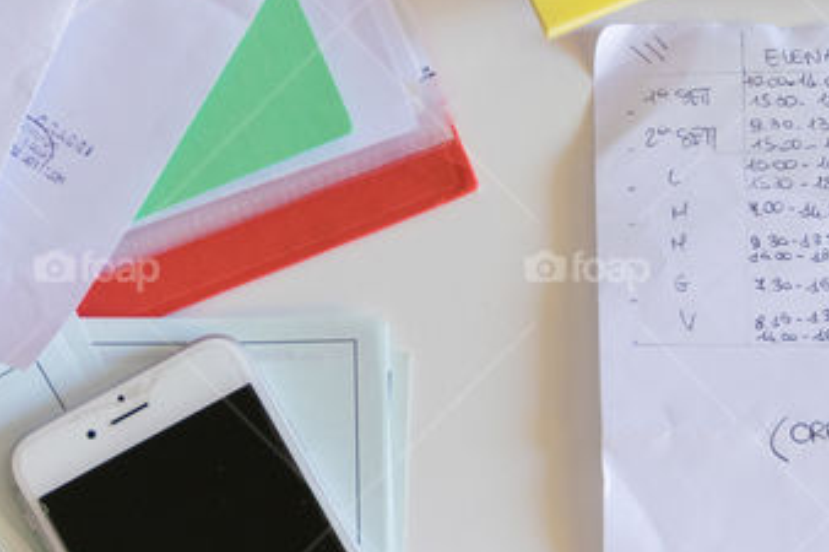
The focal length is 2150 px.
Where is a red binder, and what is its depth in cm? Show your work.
Location: (283, 234)
Opposite edges: (82, 312), (469, 160)
Size in pixels = √((469 - 82)² + (312 - 160)²) = 416 px
True size ≈ 10.5 cm
Distance from the camera = focal length × true size / size in pixels = 2150 × 10.5 / 416 = 54.3 cm
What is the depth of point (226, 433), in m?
0.533
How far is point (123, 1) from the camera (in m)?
0.533
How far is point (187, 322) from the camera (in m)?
0.541
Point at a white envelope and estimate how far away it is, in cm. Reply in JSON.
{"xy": [168, 28], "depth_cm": 53.3}
